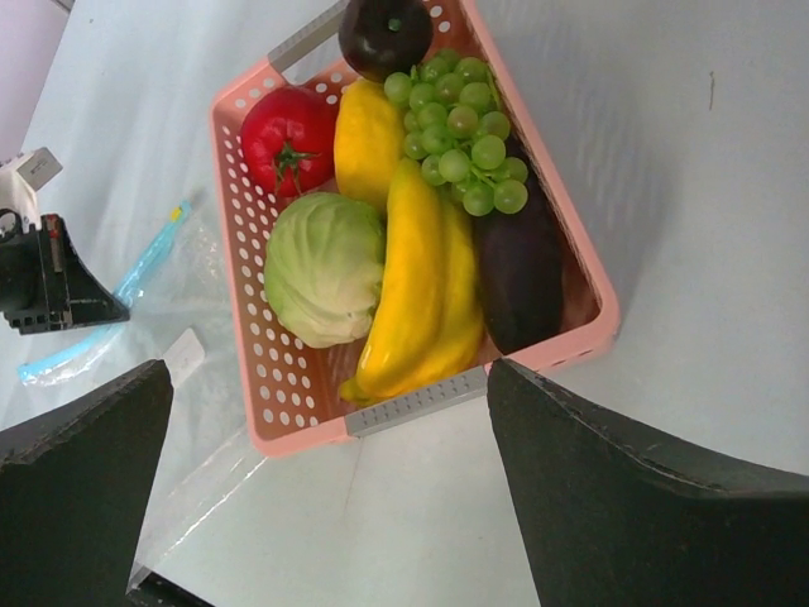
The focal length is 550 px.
[request] Can you confirm whether the cabbage at pixel column 328, row 237 is narrower than 6 centimetres? Yes or no?
[reply] No
[request] Direction in the image for moving the pink basket at pixel column 293, row 385 to the cabbage at pixel column 328, row 237? Answer up or down.
[reply] up
[request] When the food at pixel column 291, row 123 is moved to the pink basket at pixel column 293, row 385, is the motion up or down in the image?
[reply] down
